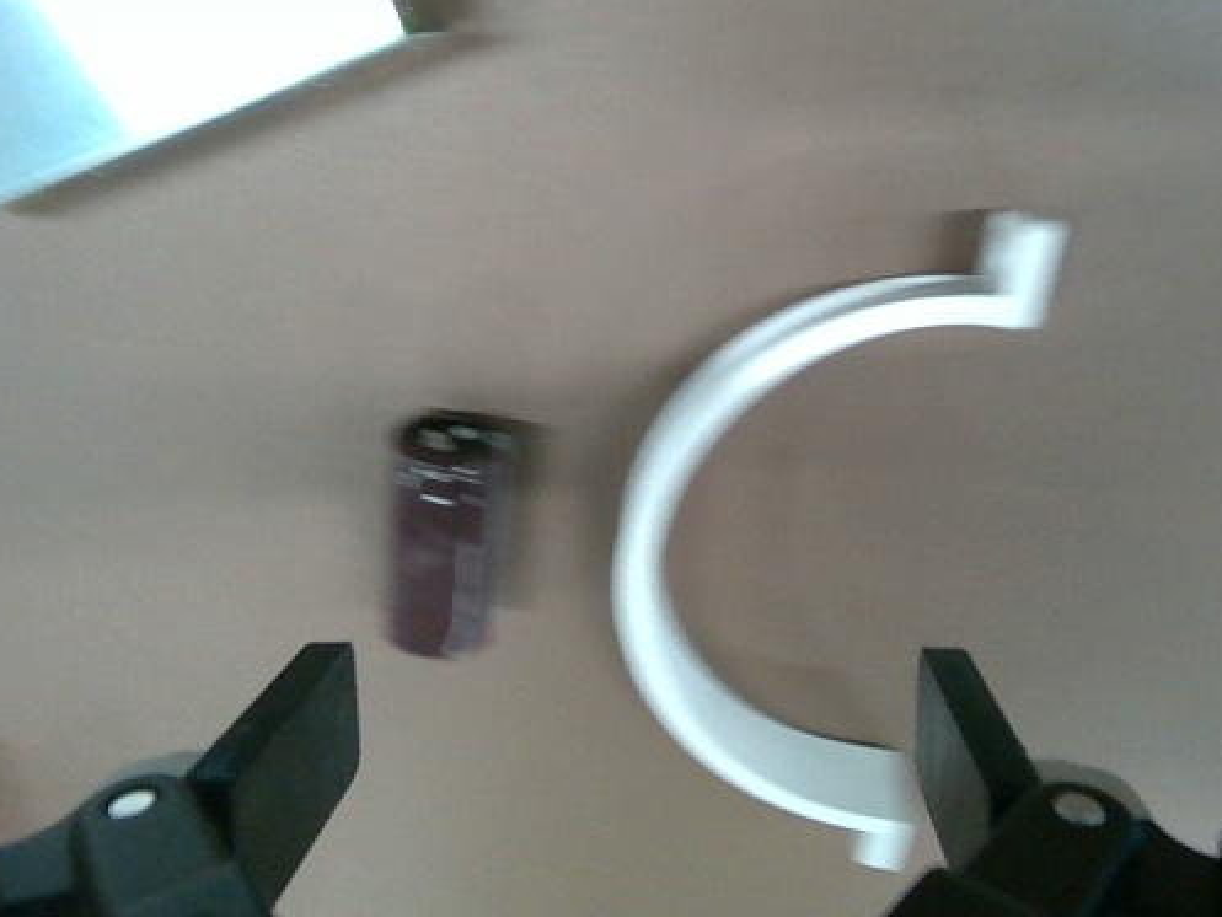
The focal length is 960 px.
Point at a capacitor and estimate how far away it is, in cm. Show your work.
Pixel: (448, 534)
Edges: (443, 657), (467, 412)
Size in the image = √((467 - 443)² + (657 - 412)²) = 246 px
Actual size ≈ 6.5 cm
Distance from the camera = focal length · actual size / size in the image = 960 · 6.5 / 246 = 25.4 cm
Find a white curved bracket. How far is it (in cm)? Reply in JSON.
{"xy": [647, 549], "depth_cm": 24.9}
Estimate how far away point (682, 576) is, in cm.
27.6
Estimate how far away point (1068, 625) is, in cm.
28.0
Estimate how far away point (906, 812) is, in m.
0.277
